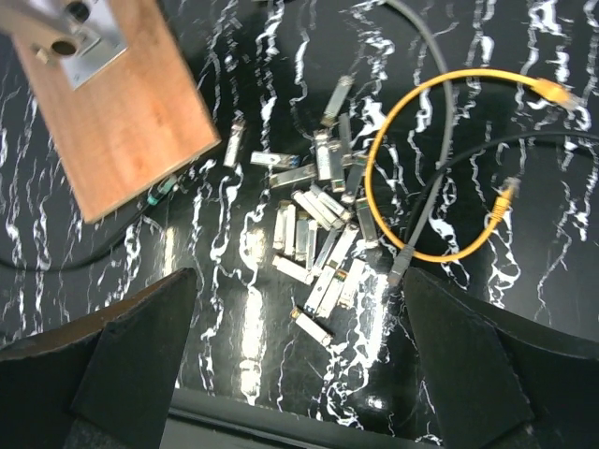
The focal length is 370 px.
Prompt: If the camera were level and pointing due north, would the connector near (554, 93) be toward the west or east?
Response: east

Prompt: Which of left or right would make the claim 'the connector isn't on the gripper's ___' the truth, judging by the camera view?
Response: left

